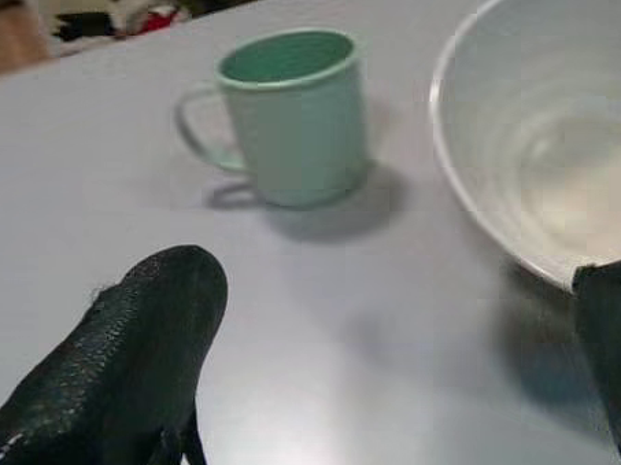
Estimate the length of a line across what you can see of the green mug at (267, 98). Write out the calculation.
True size ≈ 10.1 cm
Edges: (262, 37), (278, 205)
Size in pixels = √((278 - 262)² + (205 - 37)²) = 169 px
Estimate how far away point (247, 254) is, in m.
0.298
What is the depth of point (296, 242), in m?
0.301
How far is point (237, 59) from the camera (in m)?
0.322
